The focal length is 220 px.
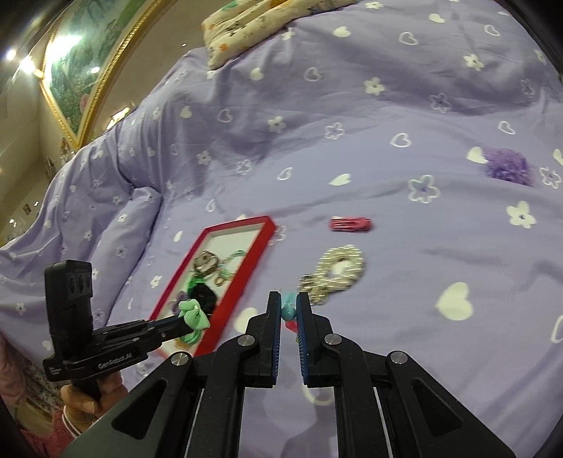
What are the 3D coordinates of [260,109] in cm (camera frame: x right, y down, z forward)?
(-6.1, -32.3, 45.7)

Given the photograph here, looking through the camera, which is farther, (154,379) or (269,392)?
(269,392)

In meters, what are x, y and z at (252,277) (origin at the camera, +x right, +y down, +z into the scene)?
(-0.052, 0.054, 0.326)

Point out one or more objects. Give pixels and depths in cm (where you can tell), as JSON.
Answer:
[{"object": "patterned pillow", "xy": [253, 25]}, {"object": "red hair clip", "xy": [349, 224], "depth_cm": 27.3}, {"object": "silver bead bracelet", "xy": [337, 271]}, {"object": "bedspread", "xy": [387, 105], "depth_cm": 34.6}, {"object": "purple pompom hair tie", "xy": [507, 165]}, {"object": "multicoloured bead bracelet", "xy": [289, 311]}]

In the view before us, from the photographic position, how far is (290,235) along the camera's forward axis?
1.134 ft

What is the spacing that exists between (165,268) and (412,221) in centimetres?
56.4

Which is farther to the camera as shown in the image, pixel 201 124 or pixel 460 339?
pixel 201 124

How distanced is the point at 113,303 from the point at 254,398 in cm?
67.6

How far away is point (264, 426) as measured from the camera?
14.9 centimetres

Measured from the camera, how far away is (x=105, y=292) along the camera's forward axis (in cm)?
53.4

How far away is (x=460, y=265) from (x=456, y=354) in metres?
0.089

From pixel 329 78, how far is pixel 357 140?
0.555ft

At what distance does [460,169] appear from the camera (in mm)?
232

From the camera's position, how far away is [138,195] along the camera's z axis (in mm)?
741

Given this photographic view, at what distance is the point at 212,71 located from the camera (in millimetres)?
434

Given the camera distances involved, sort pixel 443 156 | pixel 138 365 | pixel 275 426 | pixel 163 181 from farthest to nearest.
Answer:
pixel 163 181 > pixel 138 365 > pixel 443 156 > pixel 275 426

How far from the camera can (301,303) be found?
0.108 m

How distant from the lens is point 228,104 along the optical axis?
461 mm
